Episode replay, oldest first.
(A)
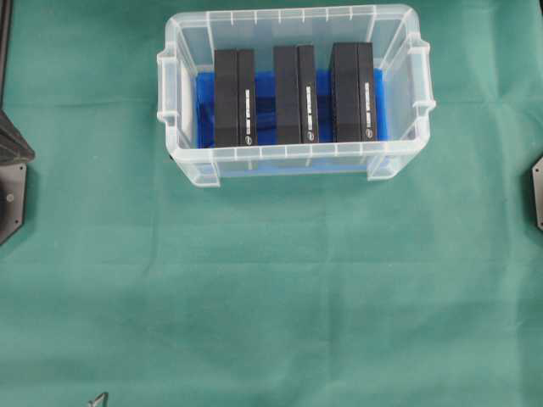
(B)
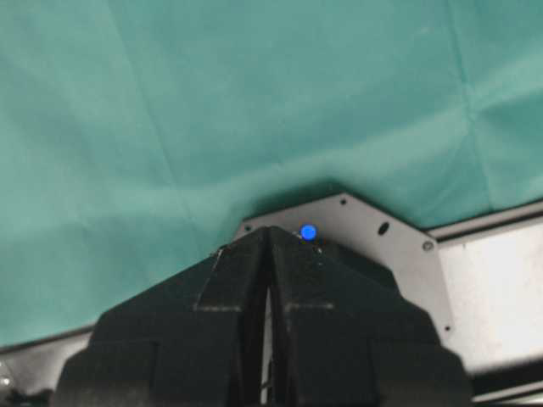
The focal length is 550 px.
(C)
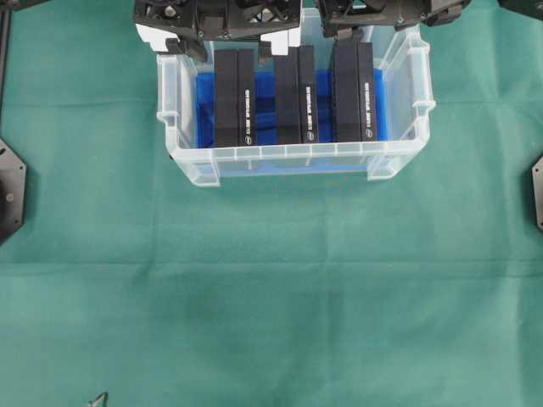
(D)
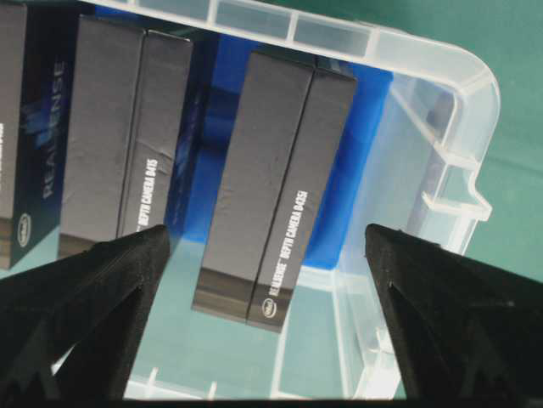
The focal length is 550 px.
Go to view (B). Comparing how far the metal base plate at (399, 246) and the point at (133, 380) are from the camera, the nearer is the point at (133, 380).
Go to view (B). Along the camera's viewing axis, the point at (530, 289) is 18.6 in out.
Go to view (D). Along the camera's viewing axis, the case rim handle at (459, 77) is 8.1 in out.
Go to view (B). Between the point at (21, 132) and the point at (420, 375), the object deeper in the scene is the point at (21, 132).
